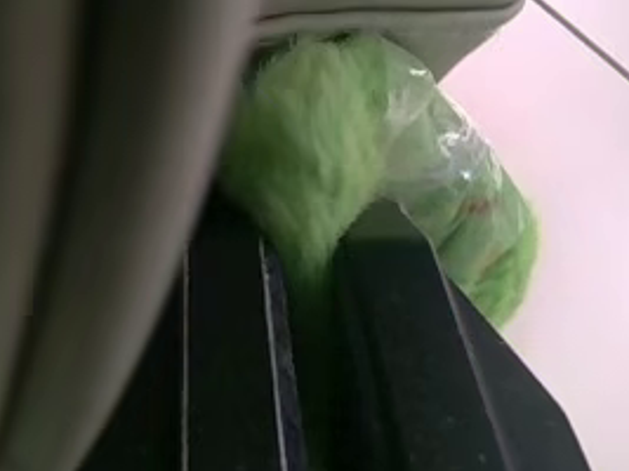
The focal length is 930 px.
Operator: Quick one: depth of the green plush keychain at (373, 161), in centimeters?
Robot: 8.2 cm.
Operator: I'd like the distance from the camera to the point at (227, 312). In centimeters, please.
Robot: 6.7 cm.
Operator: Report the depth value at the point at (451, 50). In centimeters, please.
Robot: 10.9 cm.
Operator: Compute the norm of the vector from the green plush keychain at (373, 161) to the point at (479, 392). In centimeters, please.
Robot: 2.4 cm.
